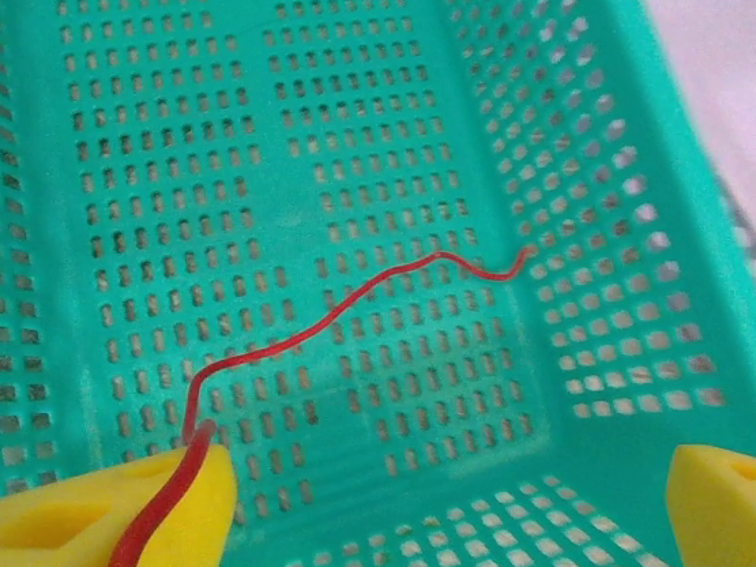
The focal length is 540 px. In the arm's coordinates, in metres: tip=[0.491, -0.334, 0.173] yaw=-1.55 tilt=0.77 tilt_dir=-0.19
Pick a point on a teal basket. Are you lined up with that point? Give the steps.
Teal basket: pixel (613, 151)
Going straight down, the gripper lands at: (384, 456)
Gap right in the picture ≈ 0.071 m
Gap up in the picture ≈ 0.105 m
Picture right, in the arm's axes = (cos(yaw), sin(yaw)) = (cos(-1.55), sin(-1.55)) = (0.021, -1.000)
Picture up, in the arm's axes = (-sin(yaw), cos(yaw)) = (1.000, 0.021)
Move = gap right × picture right + gap up × picture up = 0.071 × (0.021, -1.000) + 0.105 × (1.000, 0.021) = (0.106, -0.069) m
Goal = tip + move = (0.491, -0.334) + (0.106, -0.069) = (0.597, -0.403) m
Length of the move = √(0.106² + (-0.069)²) = 0.126 m
Lined up (within 0.02 m)? 0.126 ≥ 0.02, so no
